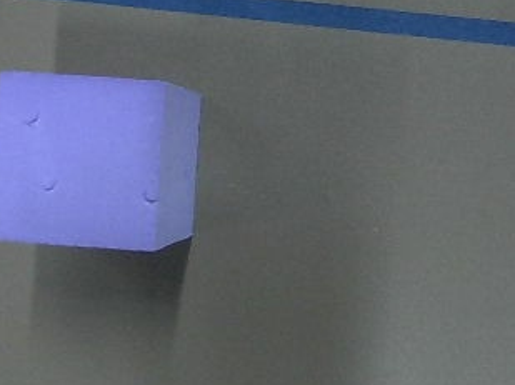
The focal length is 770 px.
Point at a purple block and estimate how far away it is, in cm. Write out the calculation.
Pixel: (92, 159)
Endpoints: (87, 248), (99, 76)
Size in the image = √((99 − 87)² + (248 − 76)²) = 172 px
Physical size ≈ 6.1 cm
Depth = focal length × physical size / size in the image = 770 × 6.1 / 172 = 27.3 cm
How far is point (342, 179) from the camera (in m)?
0.328
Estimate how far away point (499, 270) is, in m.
0.323
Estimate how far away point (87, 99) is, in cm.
27.3
